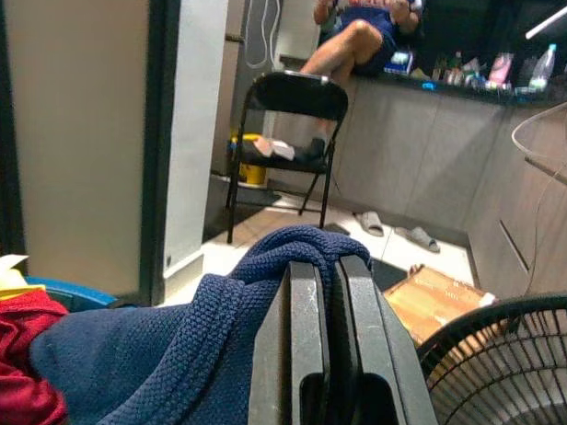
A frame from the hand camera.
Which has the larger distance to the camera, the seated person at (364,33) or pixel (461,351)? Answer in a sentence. Measured from the camera, the farther of the seated person at (364,33) and pixel (461,351) is the seated person at (364,33).
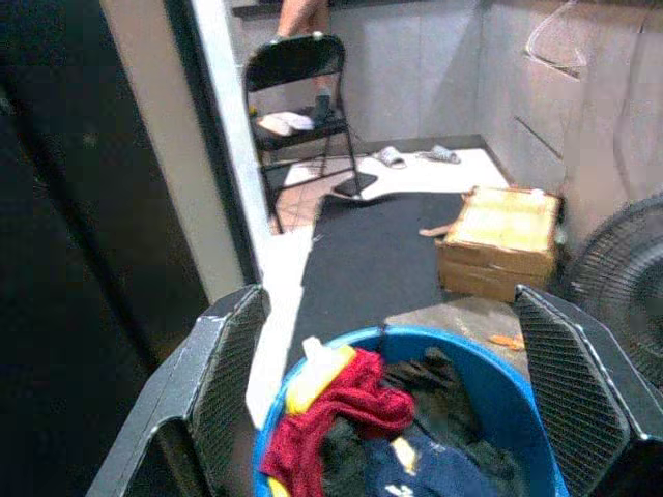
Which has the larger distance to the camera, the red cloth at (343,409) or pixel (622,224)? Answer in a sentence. Measured from the camera, the farther of the red cloth at (343,409) and pixel (622,224) is pixel (622,224).
